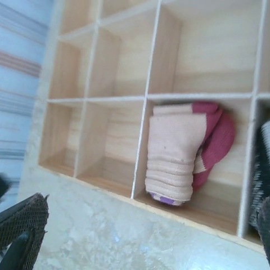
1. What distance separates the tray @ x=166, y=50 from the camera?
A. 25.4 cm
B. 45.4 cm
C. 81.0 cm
A. 25.4 cm
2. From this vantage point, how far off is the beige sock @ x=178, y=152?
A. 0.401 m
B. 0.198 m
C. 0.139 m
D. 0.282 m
B. 0.198 m
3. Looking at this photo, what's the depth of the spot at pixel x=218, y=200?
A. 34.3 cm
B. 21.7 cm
B. 21.7 cm
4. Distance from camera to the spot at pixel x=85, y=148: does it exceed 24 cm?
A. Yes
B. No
A. Yes
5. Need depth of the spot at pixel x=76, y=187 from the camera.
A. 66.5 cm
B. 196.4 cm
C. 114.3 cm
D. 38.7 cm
D. 38.7 cm
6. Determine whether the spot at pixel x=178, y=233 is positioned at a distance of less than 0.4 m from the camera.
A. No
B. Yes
B. Yes
